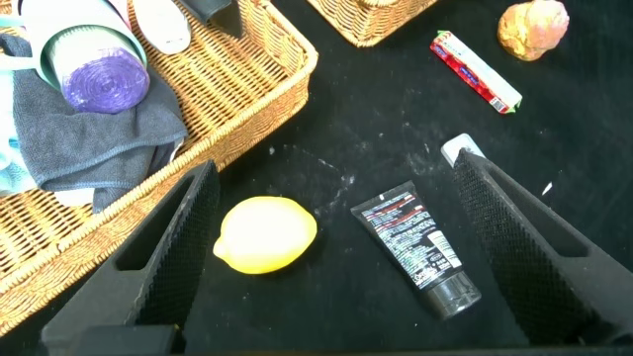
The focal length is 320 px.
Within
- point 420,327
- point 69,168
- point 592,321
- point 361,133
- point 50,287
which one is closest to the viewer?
point 592,321

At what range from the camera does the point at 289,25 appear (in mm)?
317

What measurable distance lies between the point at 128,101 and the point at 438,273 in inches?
12.19

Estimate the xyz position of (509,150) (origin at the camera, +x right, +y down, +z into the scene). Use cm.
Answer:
(24.0, -3.1, 38.2)

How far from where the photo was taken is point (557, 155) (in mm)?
388

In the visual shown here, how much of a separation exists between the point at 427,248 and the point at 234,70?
27.9 centimetres

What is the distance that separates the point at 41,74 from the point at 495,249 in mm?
323

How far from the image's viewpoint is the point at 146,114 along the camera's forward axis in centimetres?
28.8

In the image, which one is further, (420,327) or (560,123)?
(560,123)

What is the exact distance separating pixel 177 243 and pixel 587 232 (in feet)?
1.464

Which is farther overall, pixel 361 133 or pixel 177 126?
pixel 361 133

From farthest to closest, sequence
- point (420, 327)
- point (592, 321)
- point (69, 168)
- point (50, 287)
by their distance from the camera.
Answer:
point (420, 327) → point (50, 287) → point (69, 168) → point (592, 321)

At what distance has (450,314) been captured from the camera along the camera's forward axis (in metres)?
0.267

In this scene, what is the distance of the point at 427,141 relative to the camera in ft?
1.220

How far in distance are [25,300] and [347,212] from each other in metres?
0.280

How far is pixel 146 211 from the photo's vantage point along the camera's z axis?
0.904ft

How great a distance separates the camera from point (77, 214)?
11.46 inches

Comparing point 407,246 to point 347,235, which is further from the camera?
point 347,235

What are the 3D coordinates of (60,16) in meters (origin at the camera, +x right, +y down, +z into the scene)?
(-0.189, -0.122, 0.240)

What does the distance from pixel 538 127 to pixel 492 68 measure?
0.312 feet

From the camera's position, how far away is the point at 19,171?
0.829 feet

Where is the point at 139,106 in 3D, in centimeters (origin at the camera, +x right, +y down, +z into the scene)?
(-15.5, -6.4, 28.9)

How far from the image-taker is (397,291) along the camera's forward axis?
0.309 metres
